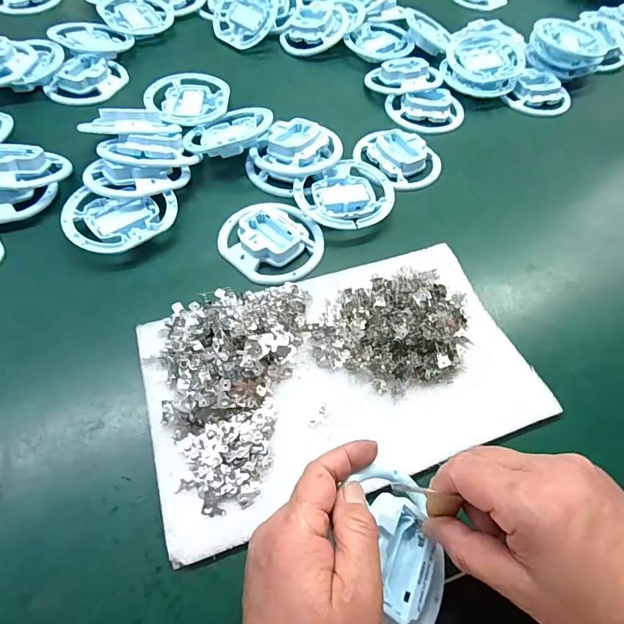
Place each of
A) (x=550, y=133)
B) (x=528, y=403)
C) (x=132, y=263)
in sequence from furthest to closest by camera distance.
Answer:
(x=550, y=133)
(x=132, y=263)
(x=528, y=403)

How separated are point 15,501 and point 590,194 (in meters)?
0.652

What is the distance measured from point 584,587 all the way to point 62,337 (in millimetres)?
393

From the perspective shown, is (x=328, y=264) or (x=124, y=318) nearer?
(x=124, y=318)

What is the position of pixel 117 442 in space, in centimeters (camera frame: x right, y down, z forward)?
(-14.5, 9.7, 30.9)

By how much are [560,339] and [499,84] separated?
419 mm

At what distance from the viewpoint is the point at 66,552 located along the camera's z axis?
0.273 m

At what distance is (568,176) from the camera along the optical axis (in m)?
0.529

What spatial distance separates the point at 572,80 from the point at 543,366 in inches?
20.94

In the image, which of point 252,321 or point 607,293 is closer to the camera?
point 252,321

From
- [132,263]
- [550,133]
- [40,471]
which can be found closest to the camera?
[40,471]

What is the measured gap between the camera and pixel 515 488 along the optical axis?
0.201 m

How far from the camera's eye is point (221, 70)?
0.598 m

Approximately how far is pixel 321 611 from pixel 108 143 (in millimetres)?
457

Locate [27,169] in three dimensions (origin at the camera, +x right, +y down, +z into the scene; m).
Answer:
(-0.285, -0.143, 0.415)

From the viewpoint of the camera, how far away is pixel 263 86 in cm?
58.0

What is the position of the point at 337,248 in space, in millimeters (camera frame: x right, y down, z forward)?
(26, -65, 426)

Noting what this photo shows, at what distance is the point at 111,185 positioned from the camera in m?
0.422

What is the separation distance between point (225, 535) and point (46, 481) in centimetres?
13.6

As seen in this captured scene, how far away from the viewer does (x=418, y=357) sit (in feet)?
1.109

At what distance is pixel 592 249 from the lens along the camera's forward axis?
18.03 inches

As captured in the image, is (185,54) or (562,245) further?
(185,54)

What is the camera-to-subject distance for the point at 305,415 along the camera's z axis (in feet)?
1.048
